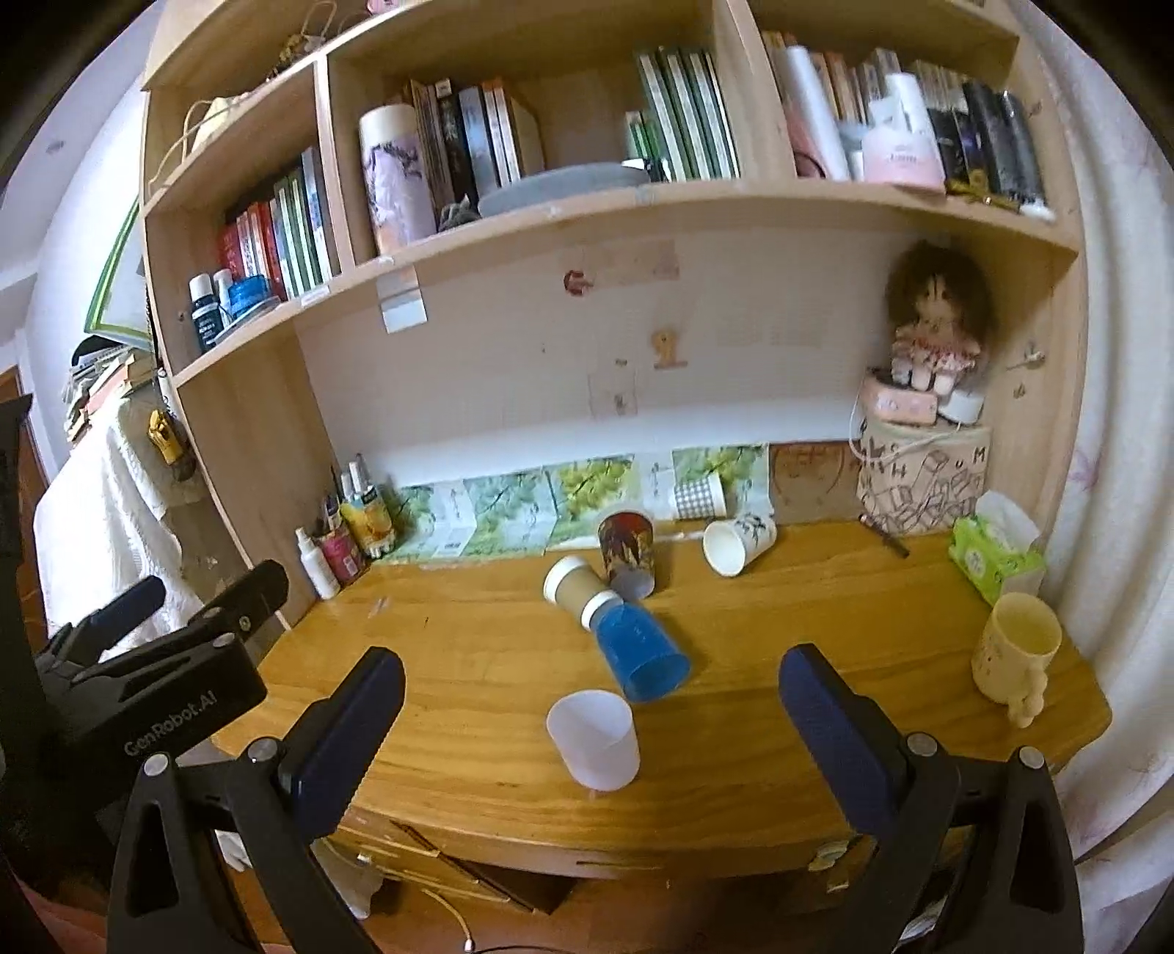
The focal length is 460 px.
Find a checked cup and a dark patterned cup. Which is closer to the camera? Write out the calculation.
Checked cup: at (700, 495), depth ≈ 67.1 cm
Dark patterned cup: at (628, 551), depth ≈ 56.3 cm
Comparison: 56.3 < 67.1
Closer: dark patterned cup
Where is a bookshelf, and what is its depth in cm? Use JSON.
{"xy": [587, 213], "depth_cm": 29.5}
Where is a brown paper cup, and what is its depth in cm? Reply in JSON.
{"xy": [577, 585], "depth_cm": 52.9}
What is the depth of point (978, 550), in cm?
42.0
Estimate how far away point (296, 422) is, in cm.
67.5
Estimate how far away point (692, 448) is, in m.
0.697
